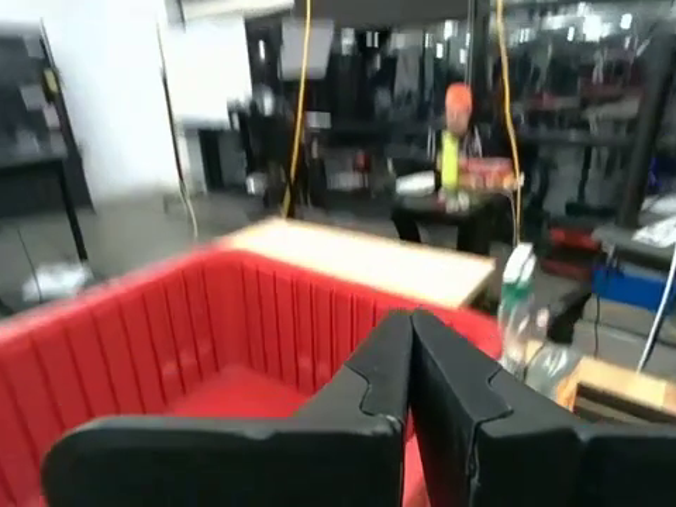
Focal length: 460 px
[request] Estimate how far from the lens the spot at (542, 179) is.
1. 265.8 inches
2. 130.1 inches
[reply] 2
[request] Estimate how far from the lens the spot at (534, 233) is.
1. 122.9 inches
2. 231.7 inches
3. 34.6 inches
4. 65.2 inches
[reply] 1
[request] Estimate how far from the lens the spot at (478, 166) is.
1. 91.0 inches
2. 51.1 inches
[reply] 1
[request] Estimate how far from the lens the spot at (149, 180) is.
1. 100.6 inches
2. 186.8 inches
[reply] 2
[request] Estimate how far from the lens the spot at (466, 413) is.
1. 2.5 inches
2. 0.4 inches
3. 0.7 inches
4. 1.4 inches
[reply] 1
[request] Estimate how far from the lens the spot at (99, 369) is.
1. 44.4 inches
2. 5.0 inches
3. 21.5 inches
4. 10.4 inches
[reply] 3
